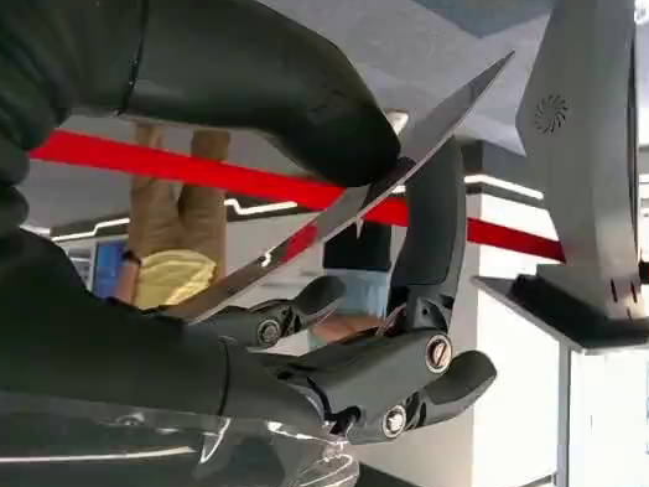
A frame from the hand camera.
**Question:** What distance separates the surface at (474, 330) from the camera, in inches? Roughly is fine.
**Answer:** roughly 123 in

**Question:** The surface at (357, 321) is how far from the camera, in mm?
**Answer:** roughly 2730 mm

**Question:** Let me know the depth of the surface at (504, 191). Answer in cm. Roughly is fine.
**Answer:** roughly 331 cm

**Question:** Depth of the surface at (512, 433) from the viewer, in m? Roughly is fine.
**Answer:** roughly 3.31 m

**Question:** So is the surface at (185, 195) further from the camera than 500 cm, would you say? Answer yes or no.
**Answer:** no

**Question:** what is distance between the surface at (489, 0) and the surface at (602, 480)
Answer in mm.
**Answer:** roughly 3235 mm

